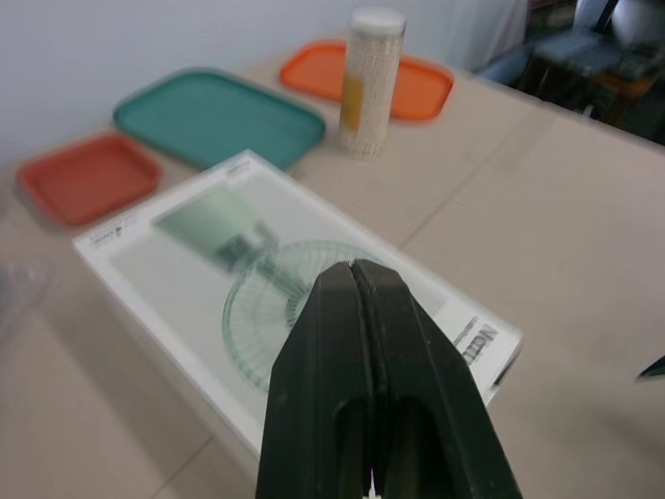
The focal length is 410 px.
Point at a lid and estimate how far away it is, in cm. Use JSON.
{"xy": [368, 20], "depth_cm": 38.5}
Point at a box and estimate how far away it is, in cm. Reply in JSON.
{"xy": [209, 265], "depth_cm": 25.7}
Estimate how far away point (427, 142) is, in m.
0.504
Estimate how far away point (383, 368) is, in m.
0.060
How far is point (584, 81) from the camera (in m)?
1.026
